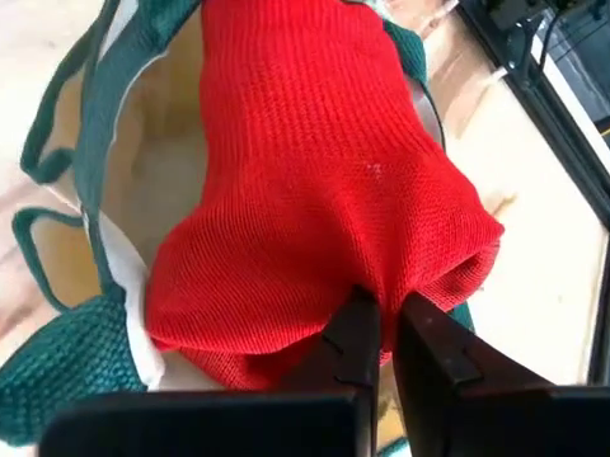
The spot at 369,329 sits 76 millimetres from the camera.
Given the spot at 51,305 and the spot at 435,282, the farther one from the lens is the spot at 51,305.
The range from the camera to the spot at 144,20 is 129 millimetres.
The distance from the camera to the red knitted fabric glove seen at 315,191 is 107 millimetres.
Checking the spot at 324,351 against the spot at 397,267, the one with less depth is the spot at 324,351.
